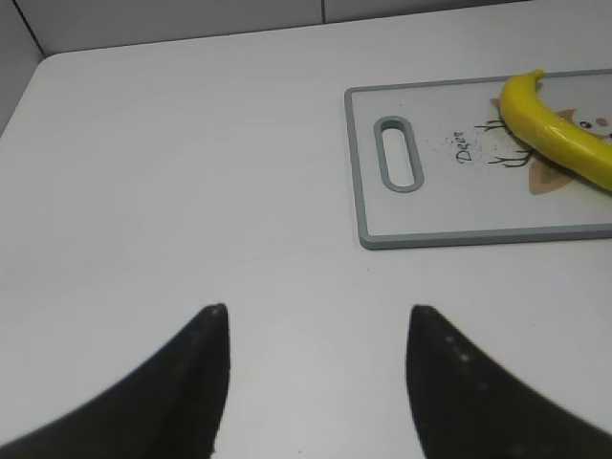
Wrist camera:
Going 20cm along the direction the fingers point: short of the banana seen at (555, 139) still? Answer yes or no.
yes
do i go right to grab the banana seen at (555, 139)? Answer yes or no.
yes
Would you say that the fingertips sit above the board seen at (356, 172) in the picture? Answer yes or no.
no
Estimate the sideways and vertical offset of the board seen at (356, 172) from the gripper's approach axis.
4.2cm right; 5.1cm down
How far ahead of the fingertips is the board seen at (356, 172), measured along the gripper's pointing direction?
35.2cm
